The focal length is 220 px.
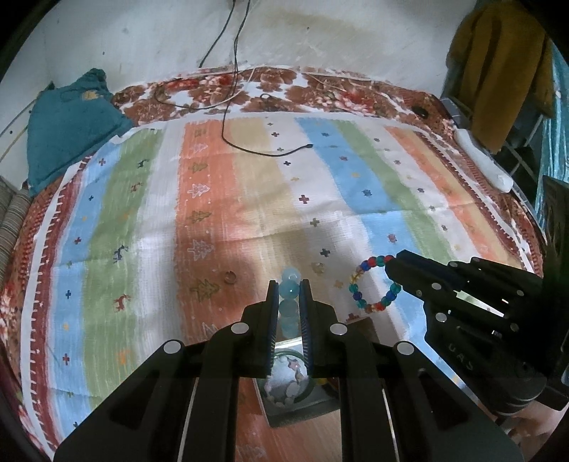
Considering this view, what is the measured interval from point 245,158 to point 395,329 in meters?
0.431

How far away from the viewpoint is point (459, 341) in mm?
71

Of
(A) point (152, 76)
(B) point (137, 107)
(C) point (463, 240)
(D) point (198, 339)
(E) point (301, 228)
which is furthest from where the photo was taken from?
(A) point (152, 76)

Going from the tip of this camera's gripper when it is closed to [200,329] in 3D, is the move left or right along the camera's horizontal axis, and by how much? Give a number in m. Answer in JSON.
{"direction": "left", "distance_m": 0.110}

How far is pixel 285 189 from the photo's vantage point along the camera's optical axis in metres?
0.406

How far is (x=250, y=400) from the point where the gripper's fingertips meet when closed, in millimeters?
182

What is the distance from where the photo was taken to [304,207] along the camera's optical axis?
38.5 centimetres

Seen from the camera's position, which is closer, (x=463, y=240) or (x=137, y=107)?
(x=463, y=240)

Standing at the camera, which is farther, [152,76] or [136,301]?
[152,76]

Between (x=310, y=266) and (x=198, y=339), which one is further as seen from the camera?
(x=310, y=266)

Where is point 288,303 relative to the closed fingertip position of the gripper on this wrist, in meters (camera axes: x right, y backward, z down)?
(0.000, 0.015, 0.003)

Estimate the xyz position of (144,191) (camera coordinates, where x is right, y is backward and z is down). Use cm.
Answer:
(-28.2, -35.7, -8.4)

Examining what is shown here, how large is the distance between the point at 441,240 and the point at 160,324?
543 mm

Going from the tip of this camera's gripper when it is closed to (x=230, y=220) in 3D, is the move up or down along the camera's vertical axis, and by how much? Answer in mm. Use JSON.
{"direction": "up", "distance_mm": 57}

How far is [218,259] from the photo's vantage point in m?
0.309

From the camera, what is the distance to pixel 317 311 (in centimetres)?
9.0

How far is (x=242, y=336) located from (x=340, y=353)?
3.6 centimetres

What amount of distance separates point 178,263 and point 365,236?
30.7 centimetres

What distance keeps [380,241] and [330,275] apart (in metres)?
0.120

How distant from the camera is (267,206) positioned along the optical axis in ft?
1.239

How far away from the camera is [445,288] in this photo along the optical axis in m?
0.110

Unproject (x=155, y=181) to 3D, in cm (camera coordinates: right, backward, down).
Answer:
(-26.8, -37.5, -10.7)

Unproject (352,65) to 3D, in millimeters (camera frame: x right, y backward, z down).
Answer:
(303, -765, -789)

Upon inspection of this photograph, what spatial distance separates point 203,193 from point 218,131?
220 mm

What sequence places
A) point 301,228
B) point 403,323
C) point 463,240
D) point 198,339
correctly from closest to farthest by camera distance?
point 198,339
point 403,323
point 301,228
point 463,240

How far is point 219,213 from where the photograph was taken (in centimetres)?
35.5

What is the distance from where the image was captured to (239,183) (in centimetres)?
40.2
